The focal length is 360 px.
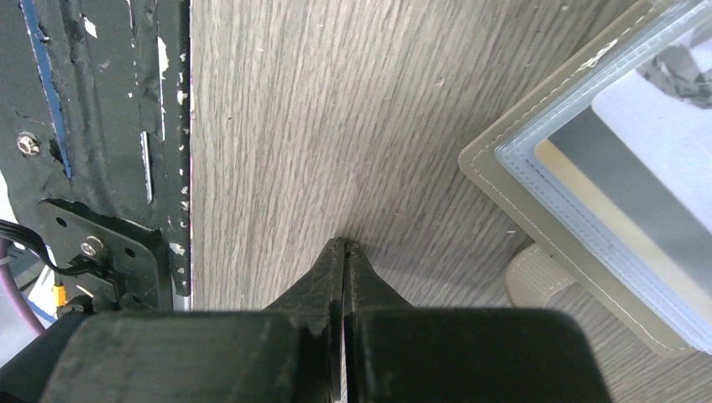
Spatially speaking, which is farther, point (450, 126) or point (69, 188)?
point (69, 188)

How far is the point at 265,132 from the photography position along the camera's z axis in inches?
5.17

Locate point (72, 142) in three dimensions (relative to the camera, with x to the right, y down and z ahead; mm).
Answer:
(-125, -28, 160)

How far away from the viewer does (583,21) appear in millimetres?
87

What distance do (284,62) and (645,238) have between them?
116 mm

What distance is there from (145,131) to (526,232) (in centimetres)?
15.1

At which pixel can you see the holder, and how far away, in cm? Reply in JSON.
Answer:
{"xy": [588, 185], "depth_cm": 9.6}

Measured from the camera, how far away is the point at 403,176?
0.125 m

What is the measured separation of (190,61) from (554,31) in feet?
0.369

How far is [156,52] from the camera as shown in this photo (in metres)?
0.127

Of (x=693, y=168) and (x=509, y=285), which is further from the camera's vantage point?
(x=509, y=285)

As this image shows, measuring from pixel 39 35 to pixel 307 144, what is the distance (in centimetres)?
10.9

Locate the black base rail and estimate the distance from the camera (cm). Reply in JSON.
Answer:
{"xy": [101, 126], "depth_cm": 15.2}

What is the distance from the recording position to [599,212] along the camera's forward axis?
9.8 cm

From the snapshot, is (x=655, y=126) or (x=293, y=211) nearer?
(x=655, y=126)

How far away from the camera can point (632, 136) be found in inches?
3.41

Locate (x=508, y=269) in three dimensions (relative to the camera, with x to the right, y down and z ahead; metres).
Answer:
(0.057, 0.023, 0.131)

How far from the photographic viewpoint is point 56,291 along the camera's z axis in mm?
226

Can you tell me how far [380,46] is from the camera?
104 mm
